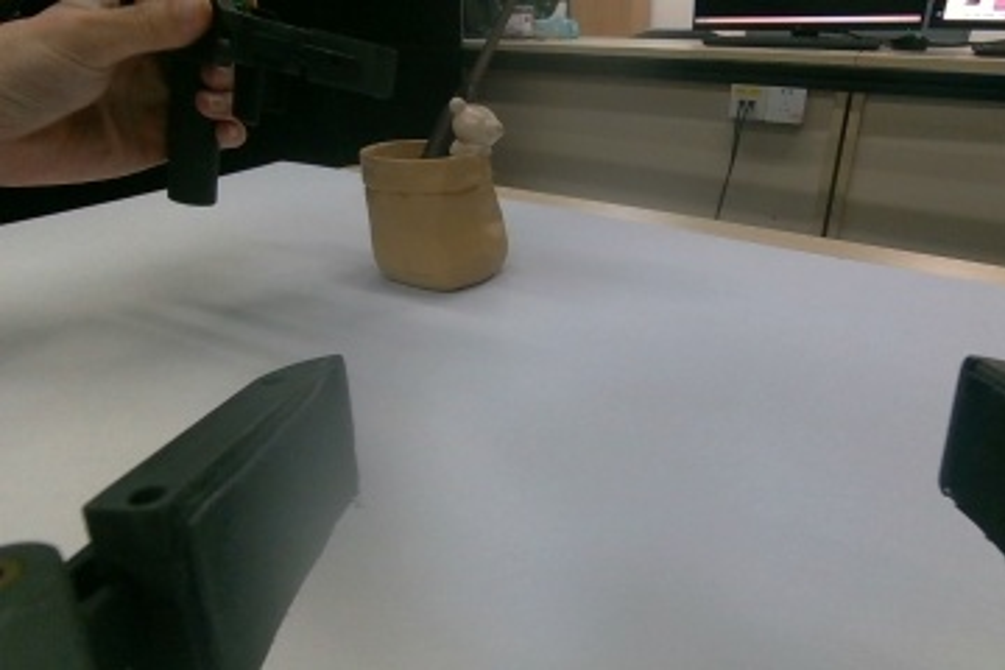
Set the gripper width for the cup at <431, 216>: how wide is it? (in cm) 7.6 centimetres
